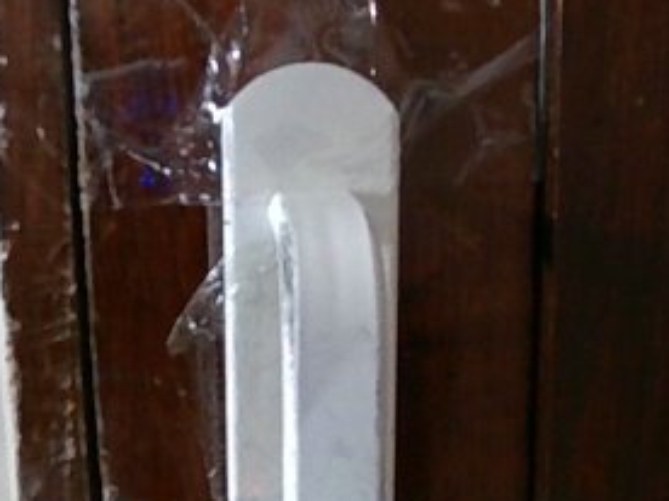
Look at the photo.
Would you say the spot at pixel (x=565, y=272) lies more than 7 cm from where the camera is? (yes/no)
Yes
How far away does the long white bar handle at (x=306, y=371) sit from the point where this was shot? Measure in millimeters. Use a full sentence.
The range from the camera to the long white bar handle at (x=306, y=371) is 131 mm.
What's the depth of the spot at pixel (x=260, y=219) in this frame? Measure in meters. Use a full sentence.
In this image, the depth of the spot at pixel (x=260, y=219) is roughly 0.156 m.
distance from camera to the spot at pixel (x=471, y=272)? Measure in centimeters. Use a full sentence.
The distance from the camera to the spot at pixel (x=471, y=272) is 16.6 cm.
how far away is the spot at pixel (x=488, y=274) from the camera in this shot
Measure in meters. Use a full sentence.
The camera is separated from the spot at pixel (x=488, y=274) by 0.167 m.
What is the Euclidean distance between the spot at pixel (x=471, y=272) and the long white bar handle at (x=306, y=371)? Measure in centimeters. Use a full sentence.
Going straight from the spot at pixel (x=471, y=272) to the long white bar handle at (x=306, y=371) covers 4.7 cm.
